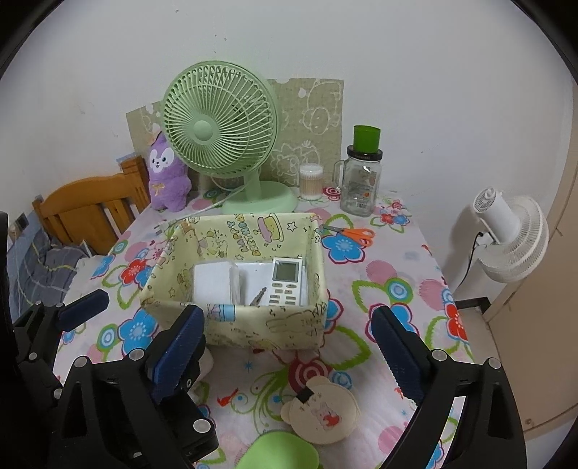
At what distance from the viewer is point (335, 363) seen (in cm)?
23.6

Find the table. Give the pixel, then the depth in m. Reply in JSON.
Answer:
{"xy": [397, 274], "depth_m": 0.331}

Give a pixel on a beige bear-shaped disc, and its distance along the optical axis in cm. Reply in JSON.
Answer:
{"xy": [322, 411], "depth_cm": 18.5}

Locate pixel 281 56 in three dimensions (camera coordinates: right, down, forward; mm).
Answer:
(-14, -425, 361)

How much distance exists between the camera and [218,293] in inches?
9.93

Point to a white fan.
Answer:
(513, 238)

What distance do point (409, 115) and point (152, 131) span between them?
68.6cm

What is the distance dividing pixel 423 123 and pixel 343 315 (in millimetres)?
514

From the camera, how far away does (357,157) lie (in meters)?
0.379

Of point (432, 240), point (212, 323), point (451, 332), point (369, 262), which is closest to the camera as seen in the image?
point (212, 323)

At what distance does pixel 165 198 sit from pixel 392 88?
2.030ft

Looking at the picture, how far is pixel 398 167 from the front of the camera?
0.519m

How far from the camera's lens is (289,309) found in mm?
188

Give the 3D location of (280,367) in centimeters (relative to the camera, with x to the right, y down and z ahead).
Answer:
(-0.8, 14.3, 23.6)

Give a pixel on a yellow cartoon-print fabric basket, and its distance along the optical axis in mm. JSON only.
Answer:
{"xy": [275, 325], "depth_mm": 200}

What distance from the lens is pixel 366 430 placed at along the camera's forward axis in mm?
167

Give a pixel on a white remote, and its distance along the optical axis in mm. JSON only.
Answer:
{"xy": [285, 281], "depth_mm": 300}

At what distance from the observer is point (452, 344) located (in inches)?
8.89

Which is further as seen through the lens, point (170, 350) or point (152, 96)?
point (152, 96)

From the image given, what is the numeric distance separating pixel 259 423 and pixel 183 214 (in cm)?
47.9

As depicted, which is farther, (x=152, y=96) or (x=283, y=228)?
(x=152, y=96)

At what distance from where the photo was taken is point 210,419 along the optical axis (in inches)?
7.21
